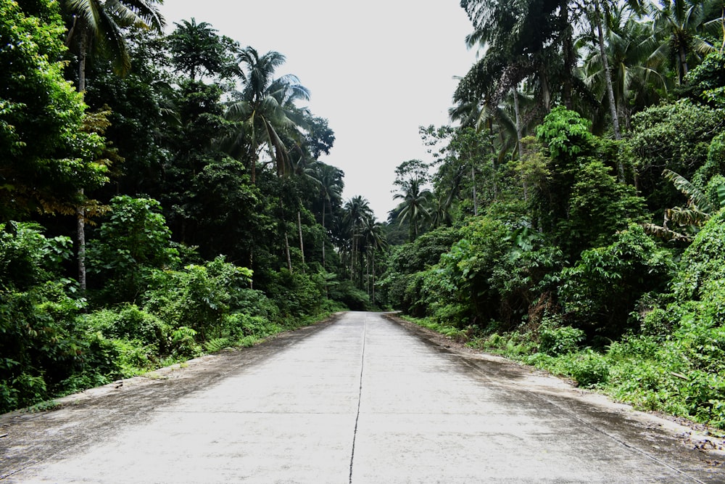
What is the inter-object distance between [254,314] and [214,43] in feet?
43.6

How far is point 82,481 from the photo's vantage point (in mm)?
2586

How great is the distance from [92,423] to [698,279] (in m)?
8.91

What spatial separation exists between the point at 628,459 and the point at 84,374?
674cm

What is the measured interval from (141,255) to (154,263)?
538 millimetres

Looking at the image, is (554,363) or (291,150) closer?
(554,363)

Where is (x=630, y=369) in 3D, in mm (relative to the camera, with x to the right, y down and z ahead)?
(3909, 1862, 5844)

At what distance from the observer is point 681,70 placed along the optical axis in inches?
690

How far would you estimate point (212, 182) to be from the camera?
666 inches

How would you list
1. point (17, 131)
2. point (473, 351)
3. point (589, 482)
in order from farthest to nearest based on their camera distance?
point (473, 351) → point (17, 131) → point (589, 482)

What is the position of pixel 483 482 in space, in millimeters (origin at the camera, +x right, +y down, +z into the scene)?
(790, 1566, 2605)

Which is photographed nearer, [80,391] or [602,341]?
[80,391]

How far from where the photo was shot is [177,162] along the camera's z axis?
60.2 ft

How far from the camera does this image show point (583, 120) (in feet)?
37.4

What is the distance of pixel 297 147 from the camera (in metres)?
32.0

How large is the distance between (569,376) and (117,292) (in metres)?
10.4

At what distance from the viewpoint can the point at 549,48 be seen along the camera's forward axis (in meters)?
15.6

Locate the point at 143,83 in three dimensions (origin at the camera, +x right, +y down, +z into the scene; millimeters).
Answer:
(-7816, -5651, 14320)

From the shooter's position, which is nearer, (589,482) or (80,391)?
(589,482)

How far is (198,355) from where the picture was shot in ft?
30.3

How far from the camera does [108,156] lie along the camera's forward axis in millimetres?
12266

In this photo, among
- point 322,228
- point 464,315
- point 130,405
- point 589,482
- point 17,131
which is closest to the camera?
point 589,482

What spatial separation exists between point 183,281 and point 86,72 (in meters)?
9.36
